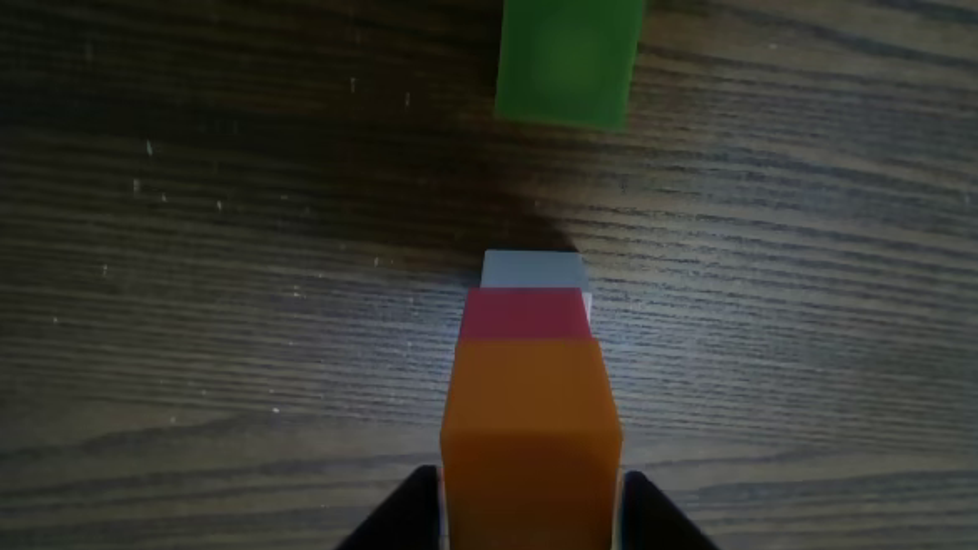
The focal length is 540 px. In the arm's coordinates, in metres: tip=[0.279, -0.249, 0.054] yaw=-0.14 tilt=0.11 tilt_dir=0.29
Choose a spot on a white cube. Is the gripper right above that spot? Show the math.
White cube: pixel (535, 266)
Going straight down, the gripper lands at: (524, 502)
Error right in the image ≈ 0.006 m
Error up in the image ≈ 0.024 m
Image right, in the arm's axes = (cos(yaw), sin(yaw)) = (cos(-0.14), sin(-0.14)) = (0.990, -0.140)
Image up, in the arm's axes = (-sin(yaw), cos(yaw)) = (0.140, 0.990)
Move = error right × image right + error up × image up = 0.006 × (0.990, -0.140) + 0.024 × (0.140, 0.990) = (0.009, 0.023) m
Goal = tip + move = (0.279, -0.249) + (0.009, 0.023) = (0.288, -0.226) m
Length of the move = √(0.009² + 0.023²) = 0.025 m
Lined up (within 0.02 m)? 0.025 ≥ 0.02, so no
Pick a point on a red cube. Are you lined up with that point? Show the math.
Red cube: pixel (527, 315)
Going straight down, the gripper lands at: (524, 502)
Error right in the image ≈ 0.001 m
Error up in the image ≈ 0.025 m
Image right, in the arm's axes = (cos(yaw), sin(yaw)) = (cos(-0.14), sin(-0.14)) = (0.990, -0.140)
Image up, in the arm's axes = (-sin(yaw), cos(yaw)) = (0.140, 0.990)
Move = error right × image right + error up × image up = 0.001 × (0.990, -0.140) + 0.025 × (0.140, 0.990) = (0.004, 0.025) m
Goal = tip + move = (0.279, -0.249) + (0.004, 0.025) = (0.283, -0.224) m
Length of the move = √(0.004² + 0.025²) = 0.025 m
Lined up (within 0.02 m)? 0.025 ≥ 0.02, so no
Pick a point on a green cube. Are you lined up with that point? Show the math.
Green cube: pixel (569, 61)
Going straight down, the gripper lands at: (524, 502)
Error right in the image ≈ 0.011 m
Error up in the image ≈ 0.072 m
Image right, in the arm's axes = (cos(yaw), sin(yaw)) = (cos(-0.14), sin(-0.14)) = (0.990, -0.140)
Image up, in the arm's axes = (-sin(yaw), cos(yaw)) = (0.140, 0.990)
Move = error right × image right + error up × image up = 0.011 × (0.990, -0.140) + 0.072 × (0.140, 0.990) = (0.021, 0.070) m
Goal = tip + move = (0.279, -0.249) + (0.021, 0.070) = (0.300, -0.179) m
Length of the move = √(0.021² + 0.070²) = 0.073 m
Lined up (within 0.02 m)? 0.073 ≥ 0.02, so no
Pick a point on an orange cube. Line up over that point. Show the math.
Orange cube: pixel (530, 438)
Going straight down, the gripper lands at: (524, 502)
Error right in the image ≈ 0.001 m
Error up in the image ≈ 0.020 m
Image right, in the arm's axes = (cos(yaw), sin(yaw)) = (cos(-0.14), sin(-0.14)) = (0.990, -0.140)
Image up, in the arm's axes = (-sin(yaw), cos(yaw)) = (0.140, 0.990)
Move = error right × image right + error up × image up = 0.001 × (0.990, -0.140) + 0.020 × (0.140, 0.990) = (0.004, 0.020) m
Goal = tip + move = (0.279, -0.249) + (0.004, 0.020) = (0.283, -0.229) m
Length of the move = √(0.004² + 0.020²) = 0.02040 m
Lined up before the move (within 0.02 m)? 0.02040 ≥ 0.02, so no
